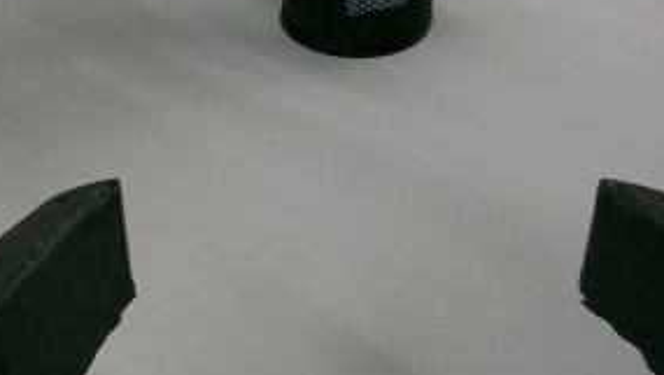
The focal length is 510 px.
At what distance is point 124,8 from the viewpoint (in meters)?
0.29

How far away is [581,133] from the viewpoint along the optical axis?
216 mm

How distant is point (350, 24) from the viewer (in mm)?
242

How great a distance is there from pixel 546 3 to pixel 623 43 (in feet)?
0.16

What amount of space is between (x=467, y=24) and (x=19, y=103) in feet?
0.75

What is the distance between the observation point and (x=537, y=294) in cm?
16.6

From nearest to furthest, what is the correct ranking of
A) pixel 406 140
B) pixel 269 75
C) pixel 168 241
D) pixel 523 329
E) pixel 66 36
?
pixel 523 329 → pixel 168 241 → pixel 406 140 → pixel 269 75 → pixel 66 36

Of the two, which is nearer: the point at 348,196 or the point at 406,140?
the point at 348,196

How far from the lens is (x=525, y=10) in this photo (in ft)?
0.93

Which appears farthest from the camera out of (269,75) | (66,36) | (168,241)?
(66,36)

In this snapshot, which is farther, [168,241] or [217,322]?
[168,241]

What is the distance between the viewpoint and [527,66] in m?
0.25

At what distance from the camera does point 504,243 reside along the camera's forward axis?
0.18 m

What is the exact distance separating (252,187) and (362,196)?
42mm

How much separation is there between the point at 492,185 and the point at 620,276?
0.372ft

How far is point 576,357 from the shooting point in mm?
152

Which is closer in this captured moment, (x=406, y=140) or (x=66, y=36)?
(x=406, y=140)

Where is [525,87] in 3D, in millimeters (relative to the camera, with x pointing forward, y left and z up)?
(238, -90, 47)

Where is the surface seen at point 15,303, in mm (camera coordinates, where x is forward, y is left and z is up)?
(61, 39, -14)

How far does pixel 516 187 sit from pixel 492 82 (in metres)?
0.07

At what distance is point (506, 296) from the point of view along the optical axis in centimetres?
16.5

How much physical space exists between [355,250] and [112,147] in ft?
0.37

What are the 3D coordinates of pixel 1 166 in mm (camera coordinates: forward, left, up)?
(201, 136, 9)
